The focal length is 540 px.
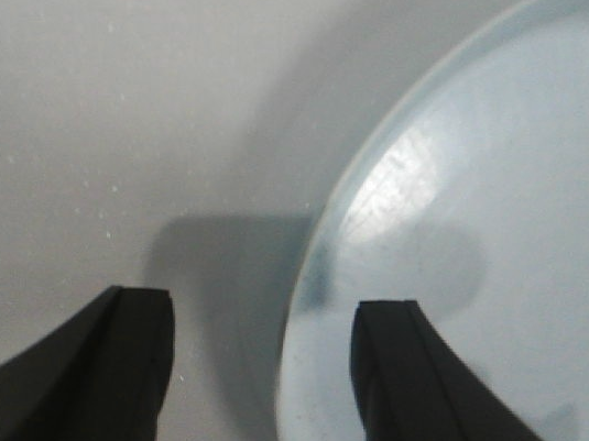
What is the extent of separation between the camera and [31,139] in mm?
111

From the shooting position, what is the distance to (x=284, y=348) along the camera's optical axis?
0.141 meters

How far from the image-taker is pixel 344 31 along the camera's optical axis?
0.123 metres

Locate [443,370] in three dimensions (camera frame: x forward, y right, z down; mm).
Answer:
(93, 25, 25)

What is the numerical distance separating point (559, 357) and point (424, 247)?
0.219ft

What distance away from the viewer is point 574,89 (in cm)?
14.4

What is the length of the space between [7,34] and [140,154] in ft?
0.112

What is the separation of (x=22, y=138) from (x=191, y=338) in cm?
6.2

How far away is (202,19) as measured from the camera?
113mm

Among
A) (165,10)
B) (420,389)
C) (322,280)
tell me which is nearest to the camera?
(420,389)

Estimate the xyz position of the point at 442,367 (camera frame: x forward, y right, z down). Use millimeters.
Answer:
(93, 25, 25)

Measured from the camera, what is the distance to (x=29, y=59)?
0.106 m

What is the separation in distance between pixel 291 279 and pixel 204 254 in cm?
2.4

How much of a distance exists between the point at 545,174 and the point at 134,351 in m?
0.115

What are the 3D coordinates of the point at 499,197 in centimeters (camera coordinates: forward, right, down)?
(14.6, 5.4, -0.6)

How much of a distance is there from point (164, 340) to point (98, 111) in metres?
0.050

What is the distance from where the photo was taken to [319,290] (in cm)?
14.0

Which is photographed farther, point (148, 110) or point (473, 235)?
point (473, 235)

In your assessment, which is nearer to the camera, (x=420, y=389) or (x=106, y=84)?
(x=420, y=389)

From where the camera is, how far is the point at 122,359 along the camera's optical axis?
9.1 centimetres

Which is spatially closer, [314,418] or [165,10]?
[165,10]

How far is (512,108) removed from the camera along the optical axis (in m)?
0.139

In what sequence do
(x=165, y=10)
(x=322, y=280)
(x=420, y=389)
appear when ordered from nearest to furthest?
(x=420, y=389)
(x=165, y=10)
(x=322, y=280)
